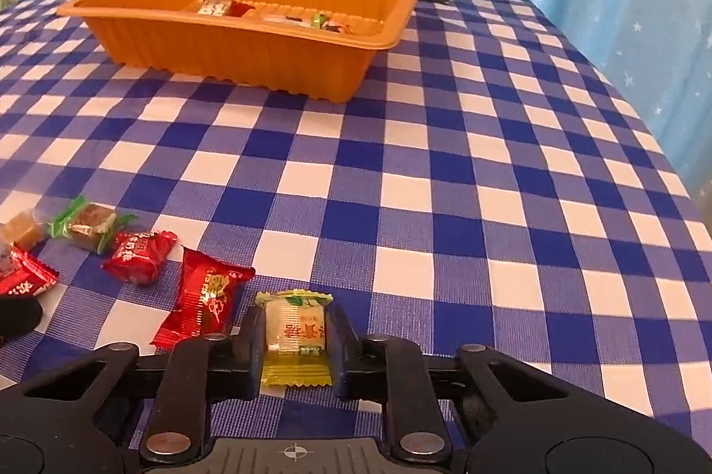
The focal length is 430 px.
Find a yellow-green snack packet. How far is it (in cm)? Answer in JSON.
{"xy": [294, 314], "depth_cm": 13.4}
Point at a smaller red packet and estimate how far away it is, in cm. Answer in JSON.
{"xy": [21, 273], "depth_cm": 17.4}
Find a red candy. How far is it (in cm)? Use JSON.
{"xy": [139, 254], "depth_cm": 17.6}
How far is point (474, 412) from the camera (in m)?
0.07
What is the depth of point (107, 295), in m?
0.18
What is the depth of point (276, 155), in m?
0.25
